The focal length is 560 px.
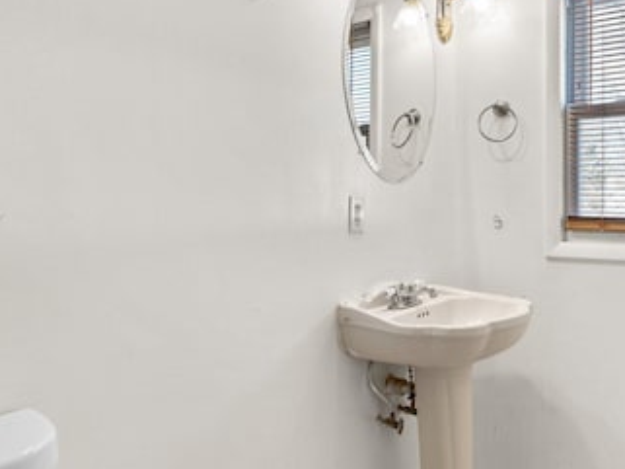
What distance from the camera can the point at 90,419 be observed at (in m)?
1.17

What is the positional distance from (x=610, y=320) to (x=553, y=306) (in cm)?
21

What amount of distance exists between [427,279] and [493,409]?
0.61m

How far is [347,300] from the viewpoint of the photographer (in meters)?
1.76

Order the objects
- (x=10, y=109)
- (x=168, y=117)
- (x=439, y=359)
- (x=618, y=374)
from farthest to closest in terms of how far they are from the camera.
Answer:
1. (x=618, y=374)
2. (x=439, y=359)
3. (x=168, y=117)
4. (x=10, y=109)

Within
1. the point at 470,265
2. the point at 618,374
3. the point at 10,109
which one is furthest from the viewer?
the point at 470,265

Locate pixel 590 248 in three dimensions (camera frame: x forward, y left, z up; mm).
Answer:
(1906, -1019, -53)

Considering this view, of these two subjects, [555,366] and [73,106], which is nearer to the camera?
[73,106]

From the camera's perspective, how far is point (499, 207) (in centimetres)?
213

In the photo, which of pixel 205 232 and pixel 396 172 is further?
pixel 396 172

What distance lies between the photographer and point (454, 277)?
2.23m

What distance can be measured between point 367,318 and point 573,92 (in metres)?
1.20

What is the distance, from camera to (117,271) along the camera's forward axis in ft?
3.96

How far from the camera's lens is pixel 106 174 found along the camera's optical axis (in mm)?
1186

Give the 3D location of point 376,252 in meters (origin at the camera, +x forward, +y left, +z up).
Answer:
(1.86, -0.22, -0.06)

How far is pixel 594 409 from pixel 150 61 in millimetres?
1811

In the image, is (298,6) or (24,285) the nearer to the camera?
(24,285)

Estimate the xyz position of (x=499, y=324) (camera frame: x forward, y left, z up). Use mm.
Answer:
(1571, -547, -260)

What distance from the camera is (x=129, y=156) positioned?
122cm

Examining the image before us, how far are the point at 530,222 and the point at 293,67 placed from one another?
1.09 meters

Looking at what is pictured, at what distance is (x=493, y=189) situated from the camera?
7.05 ft

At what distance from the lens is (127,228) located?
1223mm

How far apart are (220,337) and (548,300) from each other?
4.10 ft
